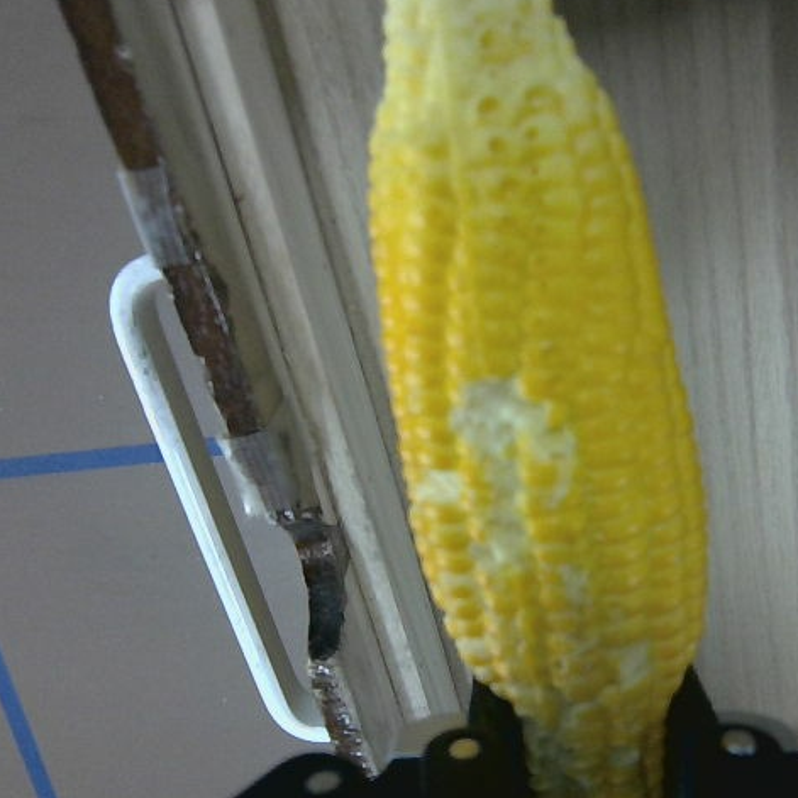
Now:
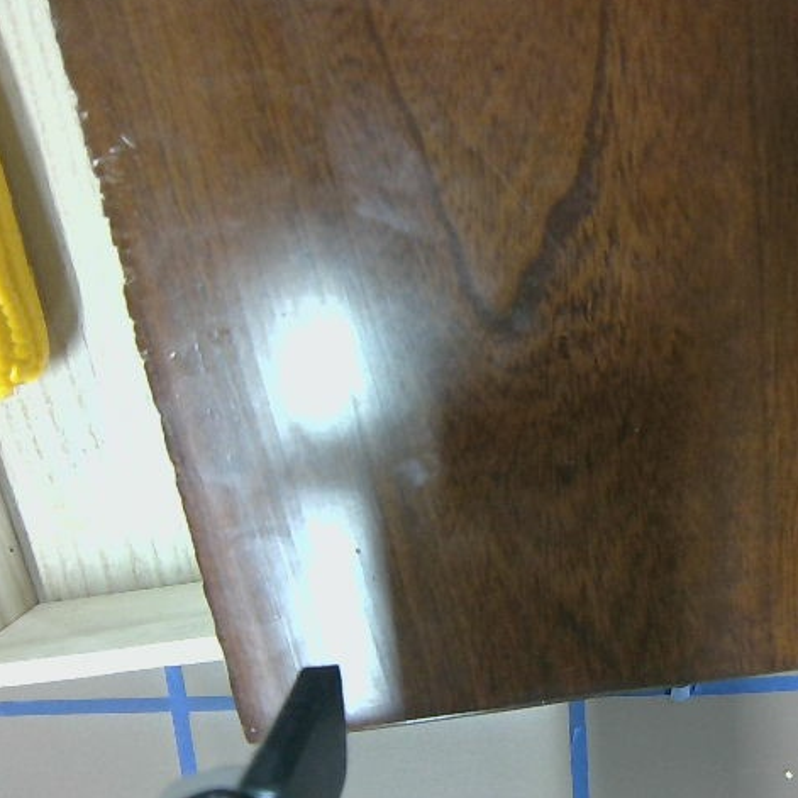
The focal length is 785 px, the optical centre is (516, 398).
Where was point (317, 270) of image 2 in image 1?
out of view
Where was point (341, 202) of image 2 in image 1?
out of view
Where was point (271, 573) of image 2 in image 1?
out of view
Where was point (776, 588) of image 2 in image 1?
out of view
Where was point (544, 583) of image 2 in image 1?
out of view
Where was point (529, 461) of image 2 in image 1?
out of view
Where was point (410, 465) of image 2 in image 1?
out of view
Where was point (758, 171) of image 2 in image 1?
out of view
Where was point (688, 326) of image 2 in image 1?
out of view
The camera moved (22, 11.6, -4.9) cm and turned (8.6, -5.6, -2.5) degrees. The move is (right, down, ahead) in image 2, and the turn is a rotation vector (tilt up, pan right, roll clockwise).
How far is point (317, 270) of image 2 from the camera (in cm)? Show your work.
Match in image 1: out of view, so can't triangulate
Depth ≈ 20.9 cm
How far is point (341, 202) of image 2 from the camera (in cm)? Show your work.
Match in image 1: out of view, so can't triangulate
Depth ≈ 20.5 cm
